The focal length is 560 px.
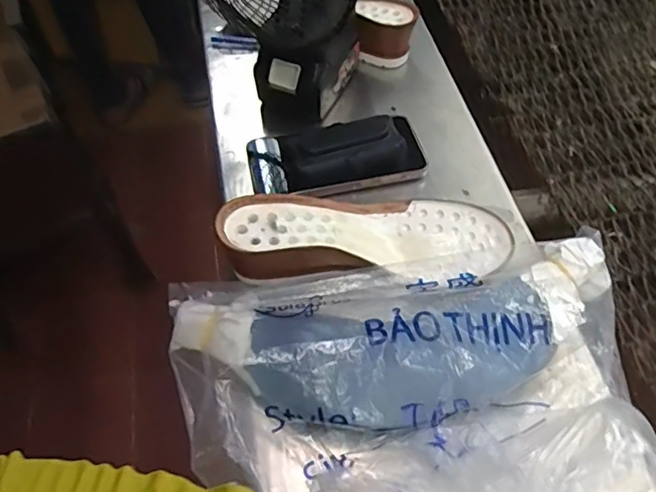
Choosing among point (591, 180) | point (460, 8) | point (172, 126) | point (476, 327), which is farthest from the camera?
point (172, 126)

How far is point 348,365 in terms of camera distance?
1.198 ft

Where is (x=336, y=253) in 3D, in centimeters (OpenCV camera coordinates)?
(0.7, 0.6, 43.6)

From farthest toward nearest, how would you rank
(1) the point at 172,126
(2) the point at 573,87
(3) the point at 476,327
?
(1) the point at 172,126, (2) the point at 573,87, (3) the point at 476,327

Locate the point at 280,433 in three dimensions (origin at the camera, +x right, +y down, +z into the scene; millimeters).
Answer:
(-31, 126, 383)

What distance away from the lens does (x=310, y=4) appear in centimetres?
50.3

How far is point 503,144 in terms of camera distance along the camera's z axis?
1.924 feet

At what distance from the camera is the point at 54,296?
1.408 metres

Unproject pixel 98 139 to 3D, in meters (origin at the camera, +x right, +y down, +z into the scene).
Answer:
(-0.687, -0.322, 1.742)

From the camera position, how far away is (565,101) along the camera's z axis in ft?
2.061

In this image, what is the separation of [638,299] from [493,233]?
152mm

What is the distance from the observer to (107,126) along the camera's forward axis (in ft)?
5.646

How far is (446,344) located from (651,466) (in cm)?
13.5

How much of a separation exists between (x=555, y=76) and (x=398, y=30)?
212 millimetres

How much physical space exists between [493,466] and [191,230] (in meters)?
1.573

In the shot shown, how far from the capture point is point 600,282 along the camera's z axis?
0.431 m

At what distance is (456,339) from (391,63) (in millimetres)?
371

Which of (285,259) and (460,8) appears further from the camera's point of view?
(460,8)

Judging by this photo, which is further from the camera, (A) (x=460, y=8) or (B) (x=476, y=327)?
(A) (x=460, y=8)

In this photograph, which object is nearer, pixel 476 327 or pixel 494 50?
pixel 476 327

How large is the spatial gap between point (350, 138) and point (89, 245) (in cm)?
105.9

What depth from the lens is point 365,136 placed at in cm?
51.3

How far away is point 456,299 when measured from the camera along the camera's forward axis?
0.401 meters
